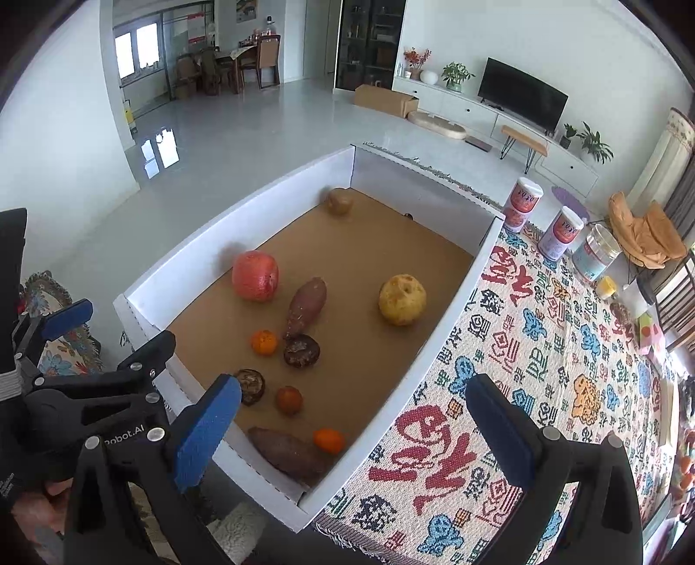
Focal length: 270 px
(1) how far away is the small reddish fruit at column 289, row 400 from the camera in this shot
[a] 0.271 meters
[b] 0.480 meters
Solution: a
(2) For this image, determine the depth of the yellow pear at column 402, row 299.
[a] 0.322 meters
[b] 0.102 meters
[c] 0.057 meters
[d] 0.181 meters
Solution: a
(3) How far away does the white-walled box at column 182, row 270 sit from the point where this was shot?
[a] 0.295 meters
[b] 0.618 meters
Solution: a
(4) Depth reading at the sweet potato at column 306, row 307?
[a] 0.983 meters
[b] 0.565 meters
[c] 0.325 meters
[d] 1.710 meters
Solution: c
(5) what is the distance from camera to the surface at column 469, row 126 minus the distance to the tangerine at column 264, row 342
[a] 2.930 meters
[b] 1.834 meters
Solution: b
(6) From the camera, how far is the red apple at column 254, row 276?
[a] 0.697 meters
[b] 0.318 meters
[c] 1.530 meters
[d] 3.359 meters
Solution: b
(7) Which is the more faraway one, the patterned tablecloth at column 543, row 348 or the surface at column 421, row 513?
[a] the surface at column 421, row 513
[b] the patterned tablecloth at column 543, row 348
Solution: b
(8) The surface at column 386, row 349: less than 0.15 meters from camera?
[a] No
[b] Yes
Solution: a
